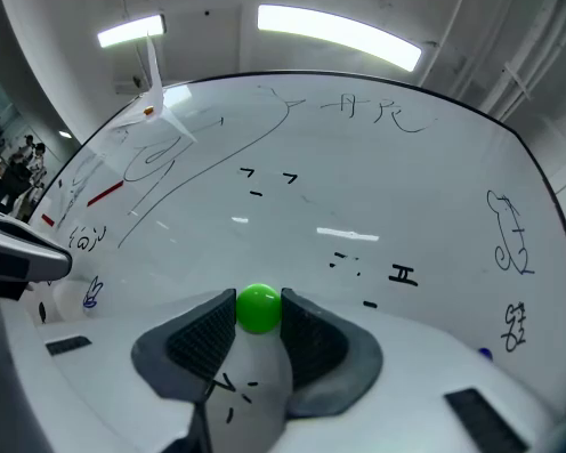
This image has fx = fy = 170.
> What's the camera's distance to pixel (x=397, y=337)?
about 9.7 cm
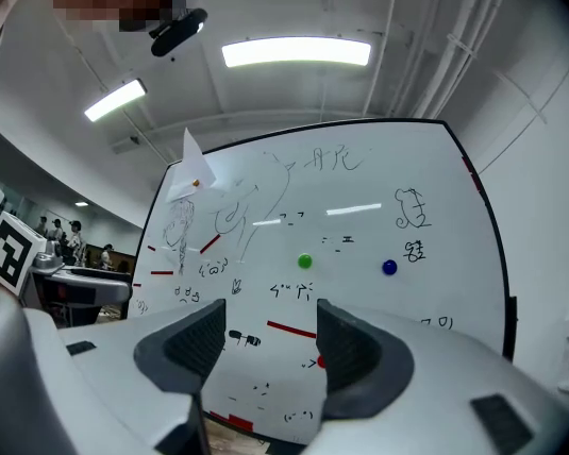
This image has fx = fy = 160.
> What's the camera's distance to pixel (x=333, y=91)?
about 169.7 cm
